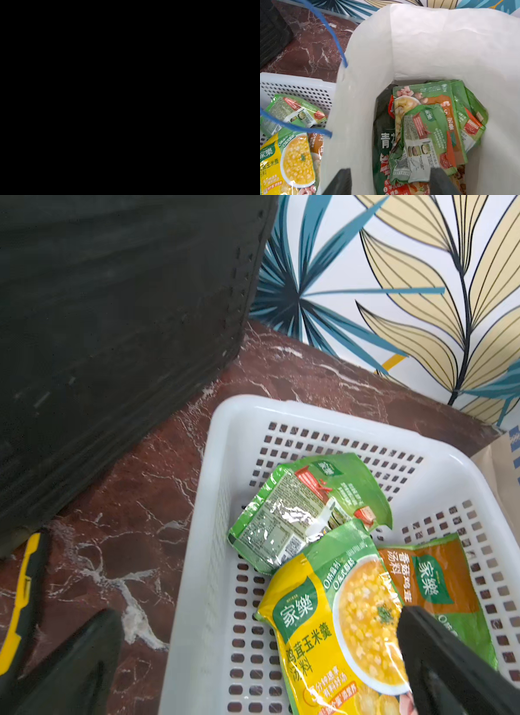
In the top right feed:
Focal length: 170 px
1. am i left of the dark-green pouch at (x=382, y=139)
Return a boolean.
False
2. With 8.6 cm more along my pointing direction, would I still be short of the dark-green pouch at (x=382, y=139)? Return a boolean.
True
